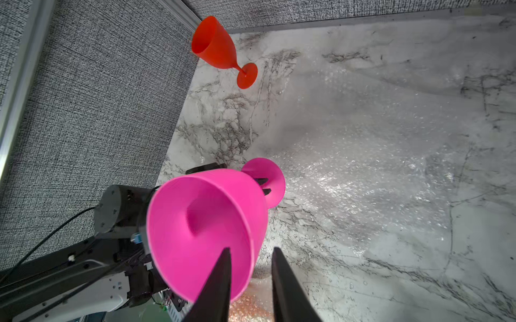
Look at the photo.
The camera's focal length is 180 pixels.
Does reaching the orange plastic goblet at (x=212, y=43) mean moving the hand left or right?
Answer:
left
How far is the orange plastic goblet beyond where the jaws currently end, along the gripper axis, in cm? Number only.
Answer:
37.9
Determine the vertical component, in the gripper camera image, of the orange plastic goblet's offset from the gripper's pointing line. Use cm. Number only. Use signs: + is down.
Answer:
-11.9
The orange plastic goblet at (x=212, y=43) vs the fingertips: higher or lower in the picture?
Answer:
higher
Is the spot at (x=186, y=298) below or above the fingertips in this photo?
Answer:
below
